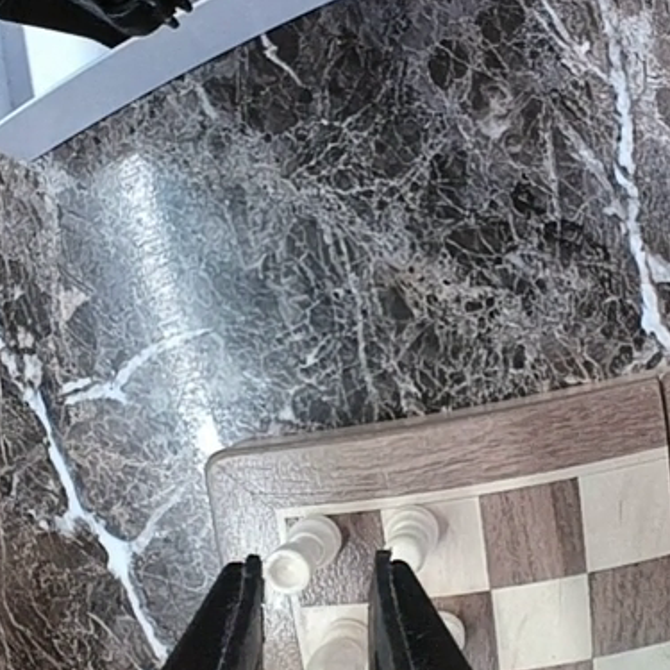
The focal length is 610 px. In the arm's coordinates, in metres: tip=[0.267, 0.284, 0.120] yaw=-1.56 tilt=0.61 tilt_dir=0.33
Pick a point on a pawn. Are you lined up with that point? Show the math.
Pawn: pixel (313, 544)
Going straight down, the gripper lands at: (378, 486)
Gap right in the image ≈ -0.018 m
Gap up in the image ≈ -0.017 m
Image right, in the arm's axes = (cos(yaw), sin(yaw)) = (cos(-1.56), sin(-1.56)) = (0.011, -1.000)
Image up, in the arm's axes = (-sin(yaw), cos(yaw)) = (1.000, 0.011)
Move = gap right × image right + gap up × image up = -0.018 × (0.011, -1.000) + (-0.017) × (1.000, 0.011) = (-0.017, 0.018) m
Goal = tip + move = (0.267, 0.284) + (-0.017, 0.018) = (0.250, 0.302) m
Distance to move = √((-0.017)² + 0.018²) = 0.025 m
Lined up (within 0.02 m)? 0.025 ≥ 0.02, so no
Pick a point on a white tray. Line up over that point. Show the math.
White tray: pixel (6, 92)
Going straight down, the gripper lands at: (378, 486)
Gap right in the image ≈ -0.164 m
Gap up in the image ≈ 0.156 m
Image right, in the arm's axes = (cos(yaw), sin(yaw)) = (cos(-1.56), sin(-1.56)) = (0.011, -1.000)
Image up, in the arm's axes = (-sin(yaw), cos(yaw)) = (1.000, 0.011)
Move = gap right × image right + gap up × image up = -0.164 × (0.011, -1.000) + 0.156 × (1.000, 0.011) = (0.154, 0.166) m
Goal = tip + move = (0.267, 0.284) + (0.154, 0.166) = (0.421, 0.450) m
Distance to move = √(0.154² + 0.166²) = 0.226 m
Already lined up (within 0.02 m)? 0.226 ≥ 0.02, so no
